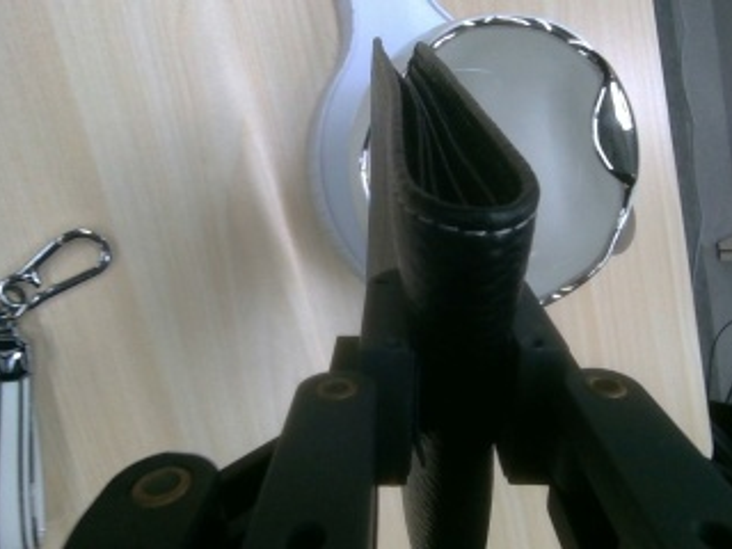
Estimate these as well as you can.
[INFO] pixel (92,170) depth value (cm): 23.2
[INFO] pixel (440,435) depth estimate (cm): 8.8
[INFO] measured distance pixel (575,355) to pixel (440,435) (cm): 31.6
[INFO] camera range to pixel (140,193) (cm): 24.1
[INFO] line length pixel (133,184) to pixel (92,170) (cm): 1.7
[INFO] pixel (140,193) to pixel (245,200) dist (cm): 4.9
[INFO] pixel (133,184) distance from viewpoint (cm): 24.0
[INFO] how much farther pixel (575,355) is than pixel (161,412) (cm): 11.6
